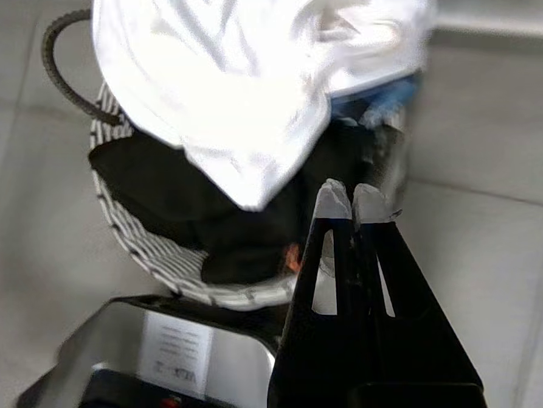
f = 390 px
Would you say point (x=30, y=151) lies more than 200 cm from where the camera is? no
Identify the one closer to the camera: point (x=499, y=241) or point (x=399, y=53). point (x=399, y=53)
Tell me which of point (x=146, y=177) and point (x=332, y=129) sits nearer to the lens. point (x=332, y=129)
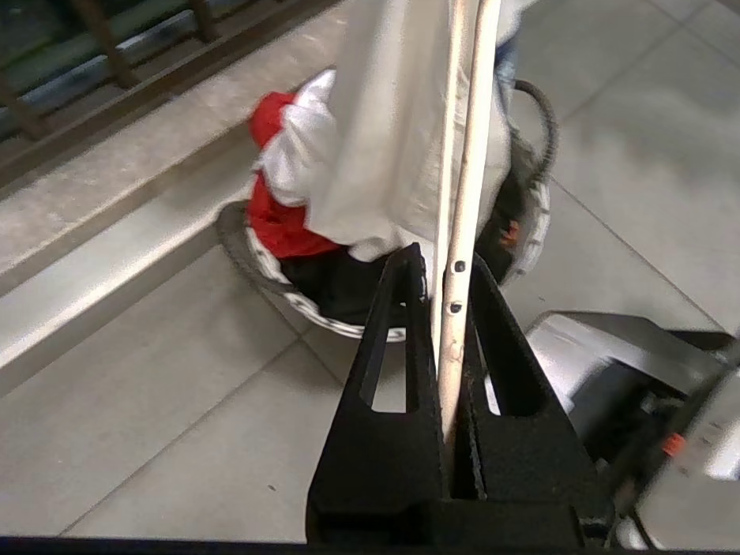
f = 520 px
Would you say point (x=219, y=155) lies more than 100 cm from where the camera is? no
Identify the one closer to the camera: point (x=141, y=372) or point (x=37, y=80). point (x=37, y=80)
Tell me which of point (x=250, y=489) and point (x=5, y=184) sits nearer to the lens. point (x=5, y=184)
